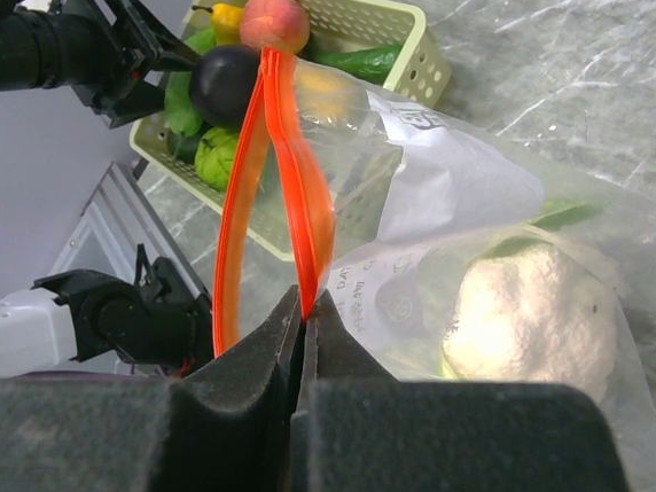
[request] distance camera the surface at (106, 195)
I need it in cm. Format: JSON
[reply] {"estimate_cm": 69.2}
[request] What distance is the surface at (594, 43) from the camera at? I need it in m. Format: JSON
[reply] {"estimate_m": 0.359}
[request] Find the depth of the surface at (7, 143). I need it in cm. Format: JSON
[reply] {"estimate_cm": 60.3}
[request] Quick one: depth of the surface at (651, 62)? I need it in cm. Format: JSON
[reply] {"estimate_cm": 33.5}
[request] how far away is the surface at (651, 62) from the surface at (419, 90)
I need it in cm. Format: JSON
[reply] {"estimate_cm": 16.0}
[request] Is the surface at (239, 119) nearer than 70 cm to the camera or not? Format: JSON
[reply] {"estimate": true}
